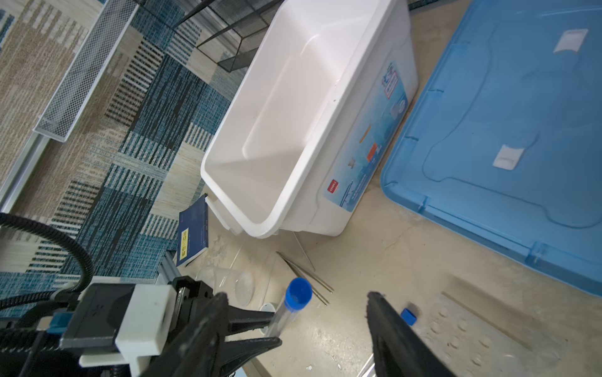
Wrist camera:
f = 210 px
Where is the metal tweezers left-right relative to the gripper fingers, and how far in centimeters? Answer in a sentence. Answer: The sideways correction needed to align the end effector with the metal tweezers is 0.4 cm left.
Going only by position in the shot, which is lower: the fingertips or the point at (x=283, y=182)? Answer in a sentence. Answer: In the shot, the fingertips appear lower than the point at (x=283, y=182).
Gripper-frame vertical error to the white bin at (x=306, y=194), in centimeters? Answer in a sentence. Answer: The up/down offset of the white bin at (x=306, y=194) from the tool axis, in the end effector's frame, is 2.8 cm down.
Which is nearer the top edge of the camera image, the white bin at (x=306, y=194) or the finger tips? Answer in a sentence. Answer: The white bin at (x=306, y=194) is closer to the top edge than the finger tips.
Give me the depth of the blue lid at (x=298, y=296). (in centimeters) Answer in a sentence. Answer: The estimated depth of the blue lid at (x=298, y=296) from the camera is 13.3 cm.
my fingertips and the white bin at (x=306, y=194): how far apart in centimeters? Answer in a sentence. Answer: The Euclidean distance from the gripper fingertips to the white bin is 15.0 cm.
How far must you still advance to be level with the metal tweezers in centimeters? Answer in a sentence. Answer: Looking down the gripper's axis, the fingertips are behind the metal tweezers by 22.7 cm.
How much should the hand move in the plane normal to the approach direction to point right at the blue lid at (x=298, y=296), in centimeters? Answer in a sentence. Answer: To line the gripper up with the blue lid at (x=298, y=296) in its own frame, it should move 0.2 cm right and 3.0 cm down.
